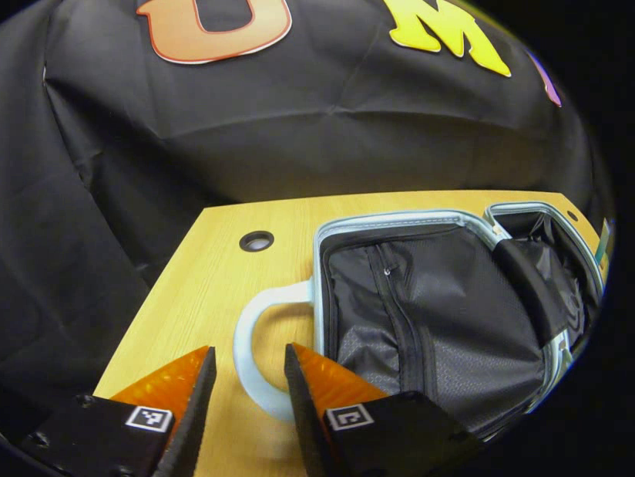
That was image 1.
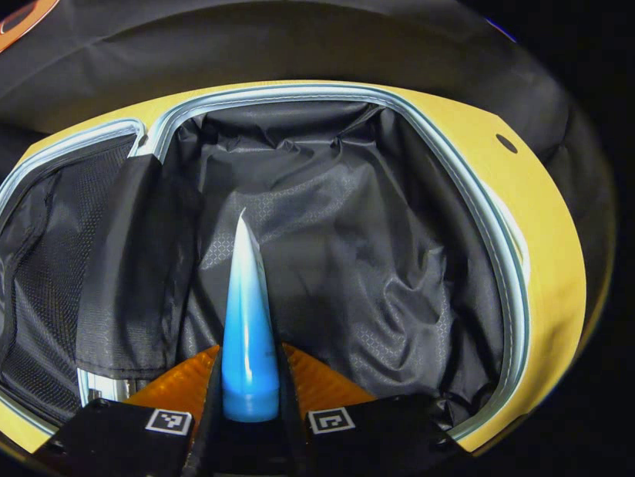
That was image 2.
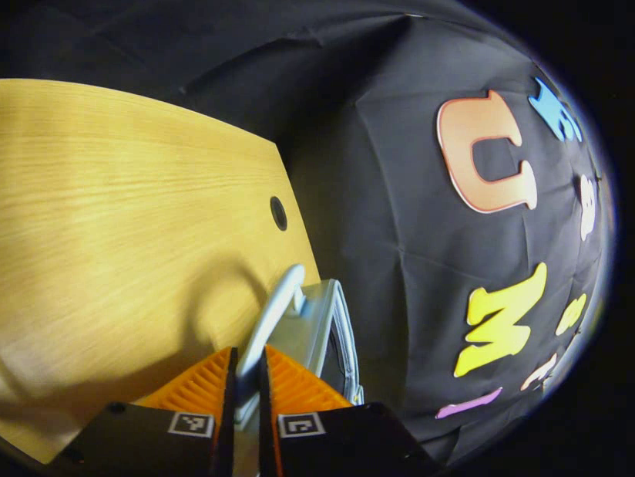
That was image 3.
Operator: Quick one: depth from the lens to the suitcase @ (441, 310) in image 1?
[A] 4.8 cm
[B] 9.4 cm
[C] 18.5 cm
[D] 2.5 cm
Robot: [C]
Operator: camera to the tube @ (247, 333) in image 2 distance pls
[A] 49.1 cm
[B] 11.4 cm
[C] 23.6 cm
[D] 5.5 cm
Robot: [B]
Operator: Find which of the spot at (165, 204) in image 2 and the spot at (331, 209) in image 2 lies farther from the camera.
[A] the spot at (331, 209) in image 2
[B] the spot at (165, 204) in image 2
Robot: [A]
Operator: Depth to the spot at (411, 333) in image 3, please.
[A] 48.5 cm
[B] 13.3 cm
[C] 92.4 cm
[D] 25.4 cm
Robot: [A]
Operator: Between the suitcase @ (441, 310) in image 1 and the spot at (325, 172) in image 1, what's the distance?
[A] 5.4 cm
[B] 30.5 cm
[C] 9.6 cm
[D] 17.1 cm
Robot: [B]
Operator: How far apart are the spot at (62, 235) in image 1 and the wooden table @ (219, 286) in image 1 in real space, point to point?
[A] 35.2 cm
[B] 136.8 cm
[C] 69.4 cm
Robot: [A]
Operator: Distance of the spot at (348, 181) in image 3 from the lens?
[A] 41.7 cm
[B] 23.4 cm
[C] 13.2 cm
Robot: [A]
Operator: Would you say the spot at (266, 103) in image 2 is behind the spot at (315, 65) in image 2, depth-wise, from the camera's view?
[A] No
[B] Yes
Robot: [A]
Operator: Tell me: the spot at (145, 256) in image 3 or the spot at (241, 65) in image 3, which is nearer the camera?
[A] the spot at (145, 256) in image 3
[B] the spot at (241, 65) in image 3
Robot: [A]
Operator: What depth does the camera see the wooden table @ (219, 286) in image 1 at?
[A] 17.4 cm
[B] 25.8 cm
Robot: [B]
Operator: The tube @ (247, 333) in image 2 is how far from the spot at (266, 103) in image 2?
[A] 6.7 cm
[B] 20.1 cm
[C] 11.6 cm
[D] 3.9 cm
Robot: [B]
